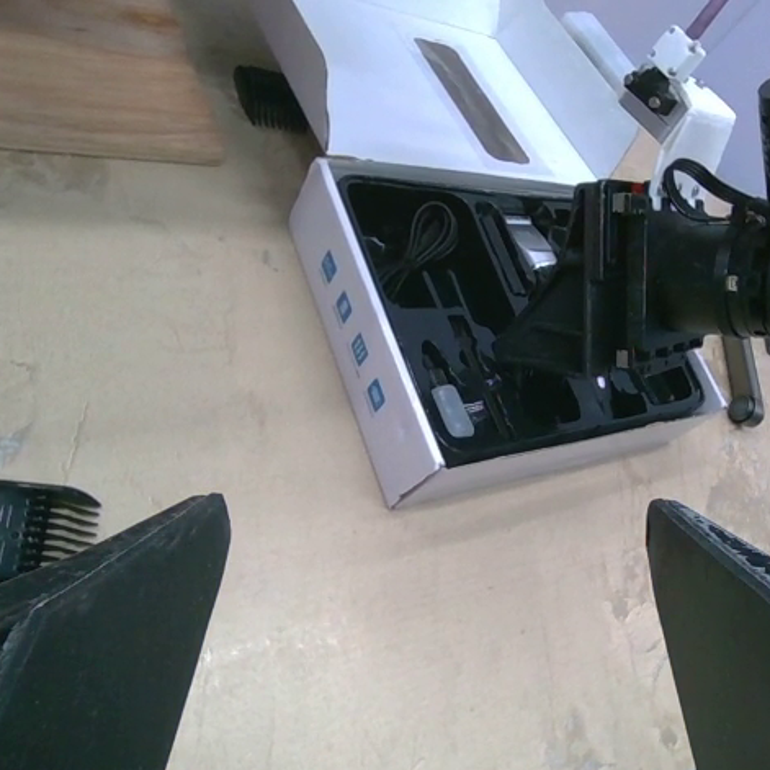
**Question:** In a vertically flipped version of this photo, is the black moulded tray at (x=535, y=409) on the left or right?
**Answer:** Right

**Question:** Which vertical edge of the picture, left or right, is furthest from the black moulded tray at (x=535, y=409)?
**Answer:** Left

